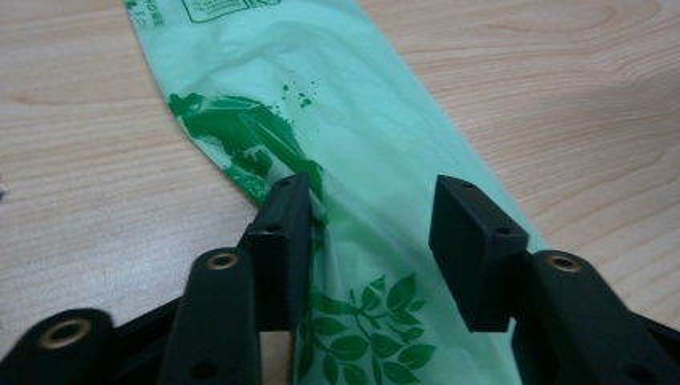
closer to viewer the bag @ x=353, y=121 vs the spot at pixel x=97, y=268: The spot at pixel x=97, y=268
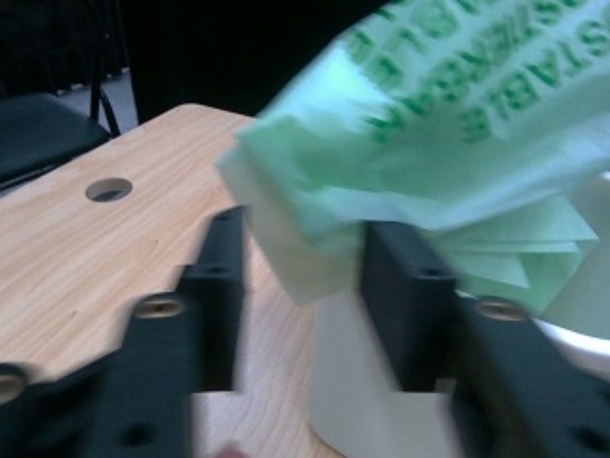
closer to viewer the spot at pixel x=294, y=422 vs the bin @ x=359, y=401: The bin @ x=359, y=401
